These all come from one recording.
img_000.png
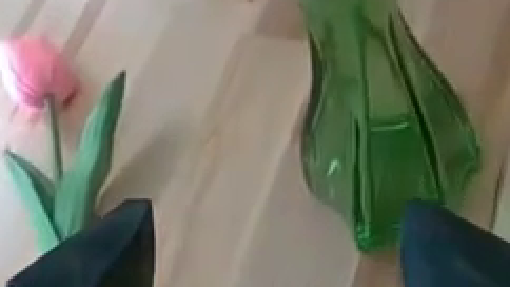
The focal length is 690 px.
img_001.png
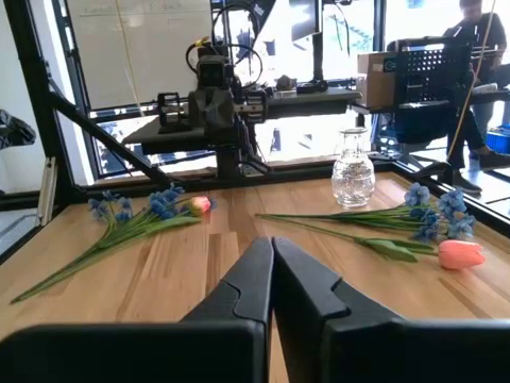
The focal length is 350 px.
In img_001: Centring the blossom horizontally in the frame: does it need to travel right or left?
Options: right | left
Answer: left
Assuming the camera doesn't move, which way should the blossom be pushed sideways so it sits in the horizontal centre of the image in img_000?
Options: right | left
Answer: right
